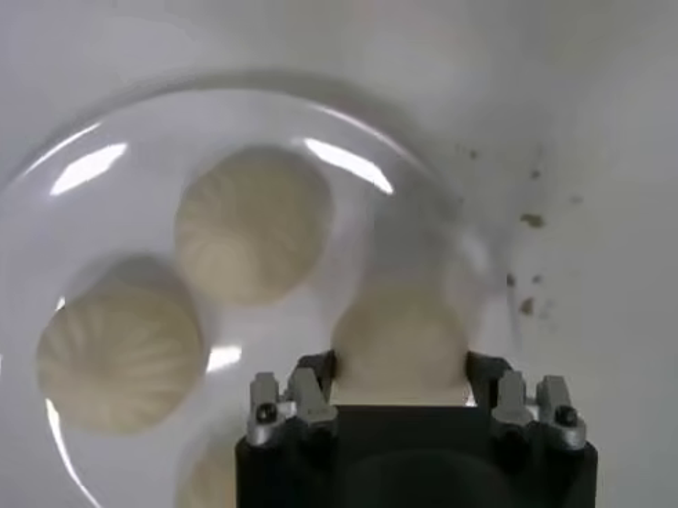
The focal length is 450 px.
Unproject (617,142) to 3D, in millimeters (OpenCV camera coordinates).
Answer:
(203, -81, 311)

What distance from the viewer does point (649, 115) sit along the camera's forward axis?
0.312 metres

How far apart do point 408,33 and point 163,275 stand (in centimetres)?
22.7

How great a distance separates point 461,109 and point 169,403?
267 mm

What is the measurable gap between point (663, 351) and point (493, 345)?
0.131m

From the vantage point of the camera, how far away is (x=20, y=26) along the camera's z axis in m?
0.299

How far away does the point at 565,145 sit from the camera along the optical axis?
310 millimetres

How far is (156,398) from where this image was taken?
0.274m

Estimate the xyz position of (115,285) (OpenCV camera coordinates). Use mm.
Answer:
(-136, 19, 289)

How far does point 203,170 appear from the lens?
29.0 centimetres

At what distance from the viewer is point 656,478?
31.3 cm

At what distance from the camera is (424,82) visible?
1.004 ft

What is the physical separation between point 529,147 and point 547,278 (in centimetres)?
9.4

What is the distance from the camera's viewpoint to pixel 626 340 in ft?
1.025

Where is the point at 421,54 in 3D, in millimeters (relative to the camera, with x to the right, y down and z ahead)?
(57, -137, 306)

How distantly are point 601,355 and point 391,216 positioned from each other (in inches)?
7.31

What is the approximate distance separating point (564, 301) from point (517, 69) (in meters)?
0.168

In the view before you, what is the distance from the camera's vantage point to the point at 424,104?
0.306m
